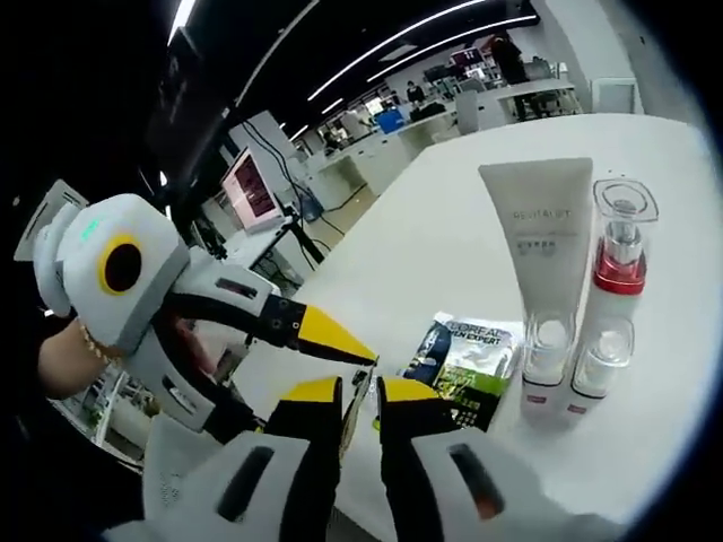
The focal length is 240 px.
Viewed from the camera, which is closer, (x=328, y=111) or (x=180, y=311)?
(x=180, y=311)

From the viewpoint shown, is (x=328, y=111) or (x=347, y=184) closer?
(x=347, y=184)

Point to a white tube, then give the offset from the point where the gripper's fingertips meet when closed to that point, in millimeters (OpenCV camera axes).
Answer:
(540,232), offset (81, -76, -33)

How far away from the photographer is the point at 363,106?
14.746 ft

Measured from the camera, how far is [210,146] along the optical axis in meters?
0.469

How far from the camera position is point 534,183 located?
8.3cm

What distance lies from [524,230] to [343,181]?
3859mm

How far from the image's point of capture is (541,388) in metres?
0.100

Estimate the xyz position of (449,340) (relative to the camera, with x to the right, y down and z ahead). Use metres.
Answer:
(0.103, 0.078, 0.250)

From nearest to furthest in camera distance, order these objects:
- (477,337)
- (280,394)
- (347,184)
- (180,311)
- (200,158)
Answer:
(180,311) → (477,337) → (280,394) → (200,158) → (347,184)

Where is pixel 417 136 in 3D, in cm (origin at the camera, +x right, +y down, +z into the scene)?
(67.6, -156.4, 238.0)

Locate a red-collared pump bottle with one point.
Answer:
[619,254]

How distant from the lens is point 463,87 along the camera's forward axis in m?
2.756

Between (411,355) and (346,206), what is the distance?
3.586m

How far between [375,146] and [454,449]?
2.872 metres

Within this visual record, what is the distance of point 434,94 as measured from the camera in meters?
3.761

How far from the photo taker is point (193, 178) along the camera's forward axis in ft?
2.013

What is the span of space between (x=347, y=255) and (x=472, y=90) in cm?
185.6

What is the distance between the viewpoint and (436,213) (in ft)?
1.609
